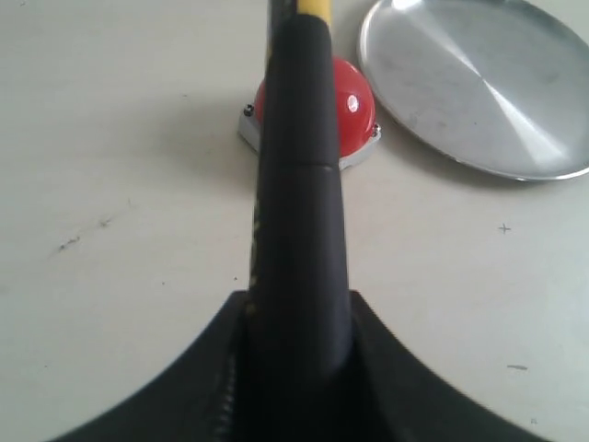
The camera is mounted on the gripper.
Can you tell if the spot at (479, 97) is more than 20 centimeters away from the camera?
Yes.
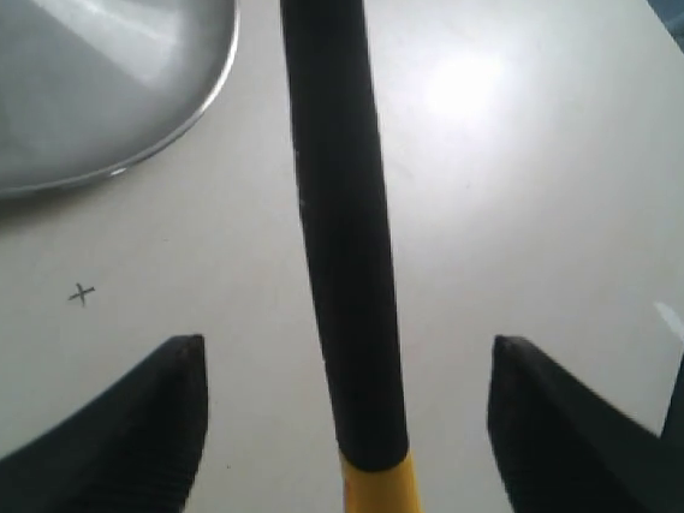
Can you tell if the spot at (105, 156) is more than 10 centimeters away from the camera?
Yes.
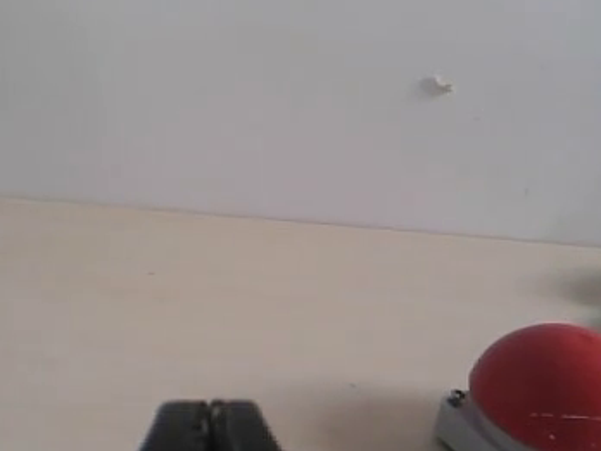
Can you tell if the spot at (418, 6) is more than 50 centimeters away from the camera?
Yes.
